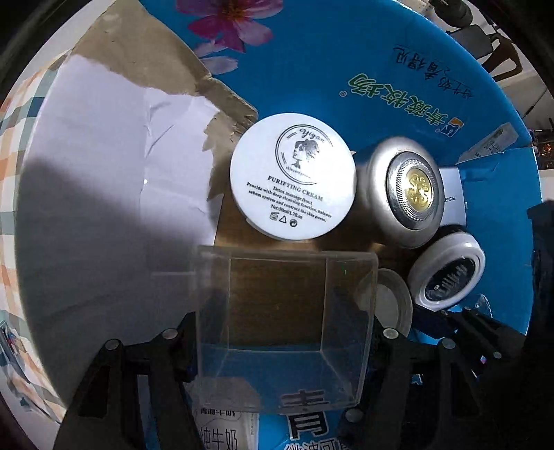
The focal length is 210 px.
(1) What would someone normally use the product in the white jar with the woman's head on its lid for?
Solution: Cleansing the skin
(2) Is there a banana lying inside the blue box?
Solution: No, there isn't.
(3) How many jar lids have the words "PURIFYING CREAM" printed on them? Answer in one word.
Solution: One
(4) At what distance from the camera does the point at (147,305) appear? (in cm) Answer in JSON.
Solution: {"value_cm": 9.5}
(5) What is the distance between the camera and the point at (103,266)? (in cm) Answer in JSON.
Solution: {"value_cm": 6.4}
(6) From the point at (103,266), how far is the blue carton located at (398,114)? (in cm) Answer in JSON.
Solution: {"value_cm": 18.5}
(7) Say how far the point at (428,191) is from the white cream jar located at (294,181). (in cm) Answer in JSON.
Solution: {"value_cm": 8.2}
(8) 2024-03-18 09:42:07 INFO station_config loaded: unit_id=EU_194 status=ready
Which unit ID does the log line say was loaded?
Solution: EU_194
